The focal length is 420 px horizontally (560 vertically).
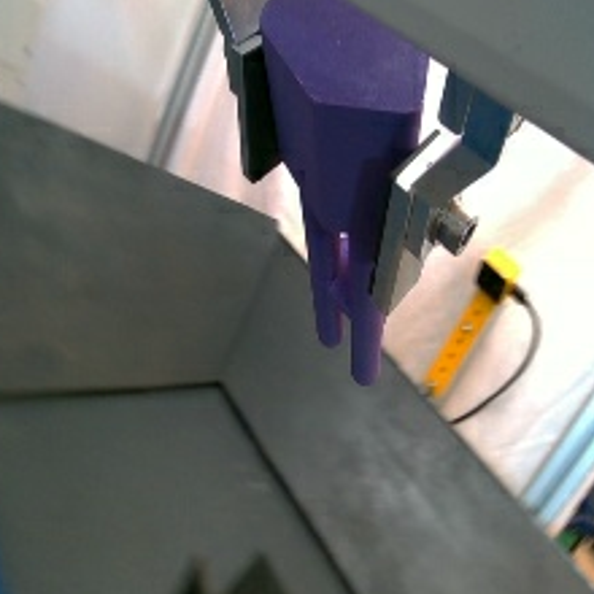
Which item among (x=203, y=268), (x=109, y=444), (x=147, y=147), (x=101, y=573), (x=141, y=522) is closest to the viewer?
(x=101, y=573)

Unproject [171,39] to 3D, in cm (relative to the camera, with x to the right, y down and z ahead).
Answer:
(-29.6, -45.7, 99.6)

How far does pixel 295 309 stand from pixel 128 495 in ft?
1.068

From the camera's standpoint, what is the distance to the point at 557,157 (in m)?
0.586

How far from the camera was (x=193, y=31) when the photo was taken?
3.297 ft

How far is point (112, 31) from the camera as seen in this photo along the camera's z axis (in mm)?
917

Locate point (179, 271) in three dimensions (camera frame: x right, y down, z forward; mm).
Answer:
(-152, -25, 547)

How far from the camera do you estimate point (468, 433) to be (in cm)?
62.5

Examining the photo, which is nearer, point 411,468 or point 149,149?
point 411,468

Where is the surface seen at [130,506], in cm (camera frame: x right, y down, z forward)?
(-15.2, 14.4, 38.4)

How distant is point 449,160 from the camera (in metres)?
0.113

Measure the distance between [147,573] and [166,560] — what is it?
21mm

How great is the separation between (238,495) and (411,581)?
0.674ft

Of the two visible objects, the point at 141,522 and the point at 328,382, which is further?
the point at 328,382

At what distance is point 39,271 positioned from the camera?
0.408 meters

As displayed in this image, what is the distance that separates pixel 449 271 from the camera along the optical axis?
64.8 cm

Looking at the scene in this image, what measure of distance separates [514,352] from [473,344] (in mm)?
63

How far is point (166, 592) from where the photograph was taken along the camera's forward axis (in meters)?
0.347

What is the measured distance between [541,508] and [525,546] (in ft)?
0.257

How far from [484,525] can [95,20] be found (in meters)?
0.994

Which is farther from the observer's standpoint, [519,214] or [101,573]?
[519,214]

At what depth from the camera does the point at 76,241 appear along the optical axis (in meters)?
0.440

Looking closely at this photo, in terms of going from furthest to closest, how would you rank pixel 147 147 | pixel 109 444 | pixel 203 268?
pixel 147 147
pixel 203 268
pixel 109 444
